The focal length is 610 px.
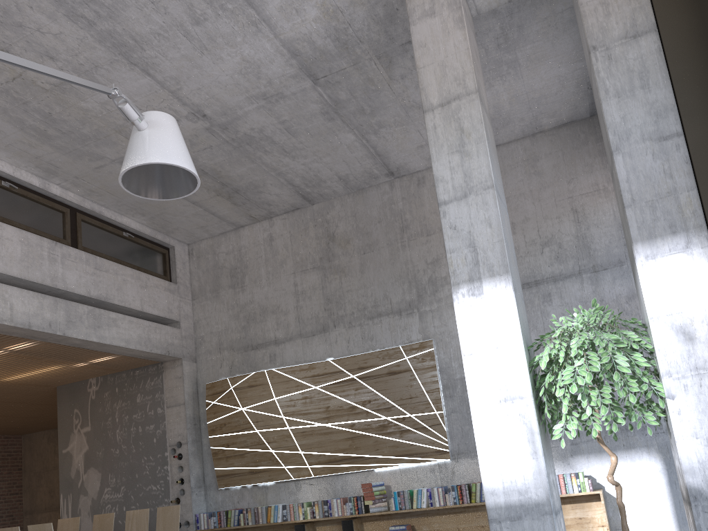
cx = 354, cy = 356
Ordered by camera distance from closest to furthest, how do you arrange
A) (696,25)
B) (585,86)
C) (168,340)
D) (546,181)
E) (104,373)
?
(696,25)
(585,86)
(546,181)
(168,340)
(104,373)

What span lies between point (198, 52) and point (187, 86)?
504 mm

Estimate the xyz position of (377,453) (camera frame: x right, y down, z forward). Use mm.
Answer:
(304, 1228, 7725)

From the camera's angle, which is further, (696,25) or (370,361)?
(370,361)

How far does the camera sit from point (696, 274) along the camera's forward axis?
140 inches

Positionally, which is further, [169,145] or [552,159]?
[552,159]

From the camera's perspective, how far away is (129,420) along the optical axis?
29.9ft

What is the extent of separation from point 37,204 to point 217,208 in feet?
7.39

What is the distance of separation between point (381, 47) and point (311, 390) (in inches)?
168

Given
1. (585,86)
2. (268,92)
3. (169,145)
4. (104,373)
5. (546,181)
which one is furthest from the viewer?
(104,373)

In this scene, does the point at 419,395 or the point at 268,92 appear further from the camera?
the point at 419,395

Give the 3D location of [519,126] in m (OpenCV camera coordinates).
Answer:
(1.99, -2.77, 7.29)

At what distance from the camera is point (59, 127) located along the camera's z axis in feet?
20.4

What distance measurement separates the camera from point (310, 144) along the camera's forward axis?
7112mm

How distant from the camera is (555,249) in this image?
7235 mm

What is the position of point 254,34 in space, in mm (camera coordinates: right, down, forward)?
(-872, -2810, 5292)

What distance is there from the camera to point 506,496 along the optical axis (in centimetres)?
382

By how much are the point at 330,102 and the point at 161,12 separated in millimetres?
1968

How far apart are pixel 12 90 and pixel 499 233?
4713 mm

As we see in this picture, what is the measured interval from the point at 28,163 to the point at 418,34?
4.73 meters

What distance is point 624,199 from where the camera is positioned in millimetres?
3758

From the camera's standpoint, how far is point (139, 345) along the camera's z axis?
26.6 feet

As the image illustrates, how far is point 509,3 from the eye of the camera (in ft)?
17.4
